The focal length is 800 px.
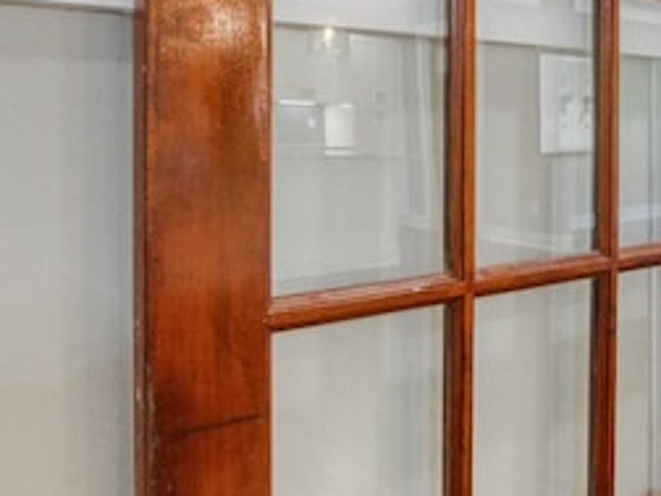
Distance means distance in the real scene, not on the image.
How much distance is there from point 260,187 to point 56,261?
0.17 m

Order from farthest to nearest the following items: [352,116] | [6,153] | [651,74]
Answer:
[651,74]
[352,116]
[6,153]

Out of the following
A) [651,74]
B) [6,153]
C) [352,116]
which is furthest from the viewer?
[651,74]

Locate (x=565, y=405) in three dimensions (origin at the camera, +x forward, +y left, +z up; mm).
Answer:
(1026, -304, -199)

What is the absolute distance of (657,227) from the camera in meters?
1.08

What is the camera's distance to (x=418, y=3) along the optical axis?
835 millimetres

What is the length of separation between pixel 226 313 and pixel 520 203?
415 millimetres

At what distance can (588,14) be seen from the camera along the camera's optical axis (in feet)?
3.13

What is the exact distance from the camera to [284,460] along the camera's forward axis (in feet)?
2.75

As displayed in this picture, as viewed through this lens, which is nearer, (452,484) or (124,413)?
(124,413)

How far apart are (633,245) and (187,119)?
2.12ft

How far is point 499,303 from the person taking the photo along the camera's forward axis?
37.7 inches

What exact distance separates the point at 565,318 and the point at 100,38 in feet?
2.10

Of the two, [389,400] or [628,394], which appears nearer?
[389,400]

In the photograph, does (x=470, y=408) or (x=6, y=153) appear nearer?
(x=6, y=153)

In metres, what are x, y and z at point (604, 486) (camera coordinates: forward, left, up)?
(1.02, -0.35, -0.30)

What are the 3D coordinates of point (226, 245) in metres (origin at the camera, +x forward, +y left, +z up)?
(0.71, 0.08, 0.01)

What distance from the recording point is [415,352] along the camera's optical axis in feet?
2.93

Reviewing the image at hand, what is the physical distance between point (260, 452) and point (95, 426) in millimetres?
140

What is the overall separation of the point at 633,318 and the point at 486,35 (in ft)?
1.53

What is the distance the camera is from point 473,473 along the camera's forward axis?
95cm

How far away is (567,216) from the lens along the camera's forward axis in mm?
992

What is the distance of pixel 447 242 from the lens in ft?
2.86
